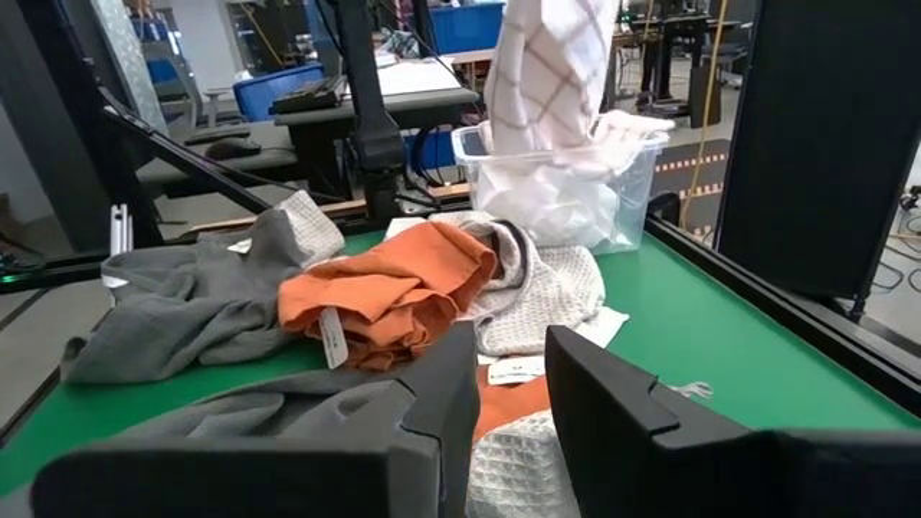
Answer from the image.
Compared with the fingertips, the rust orange towel at <400, 288> sits off to the side by 7.3cm to the left.
The forward distance from the fingertips along the gripper's pointing direction to the rust orange towel at <400, 288> is 29.2cm.
